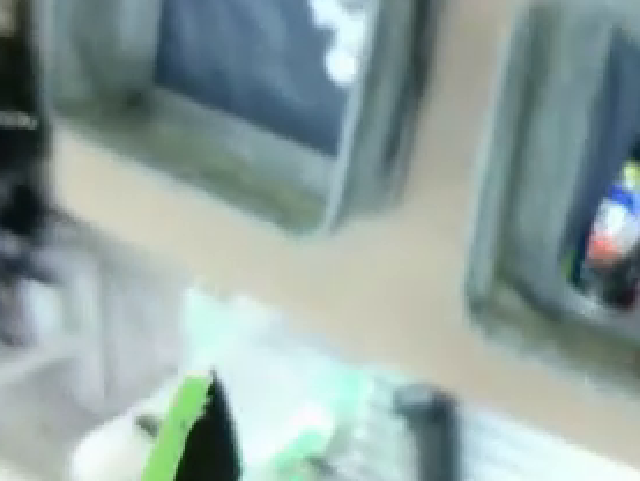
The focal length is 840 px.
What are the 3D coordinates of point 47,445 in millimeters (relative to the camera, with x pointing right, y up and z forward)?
(-959, -724, 2827)

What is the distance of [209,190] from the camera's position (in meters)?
0.584

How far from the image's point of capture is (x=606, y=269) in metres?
0.464

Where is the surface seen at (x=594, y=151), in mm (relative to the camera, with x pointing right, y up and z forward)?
(165, 52, 491)

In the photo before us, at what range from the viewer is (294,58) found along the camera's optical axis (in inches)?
23.69

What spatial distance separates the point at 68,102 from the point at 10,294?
7.022 ft

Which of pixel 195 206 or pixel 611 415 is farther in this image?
pixel 195 206

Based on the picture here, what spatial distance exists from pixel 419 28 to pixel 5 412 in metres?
2.800

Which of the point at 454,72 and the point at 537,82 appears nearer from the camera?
the point at 537,82

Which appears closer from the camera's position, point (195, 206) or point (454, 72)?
point (454, 72)

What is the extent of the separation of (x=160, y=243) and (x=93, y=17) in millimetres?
211

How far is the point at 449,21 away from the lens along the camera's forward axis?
0.525m

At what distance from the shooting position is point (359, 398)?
2.804 feet

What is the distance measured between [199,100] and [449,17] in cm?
23.2

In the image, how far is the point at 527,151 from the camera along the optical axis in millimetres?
502

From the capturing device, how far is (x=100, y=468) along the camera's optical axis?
0.718 m

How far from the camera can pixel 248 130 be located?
64.5 centimetres
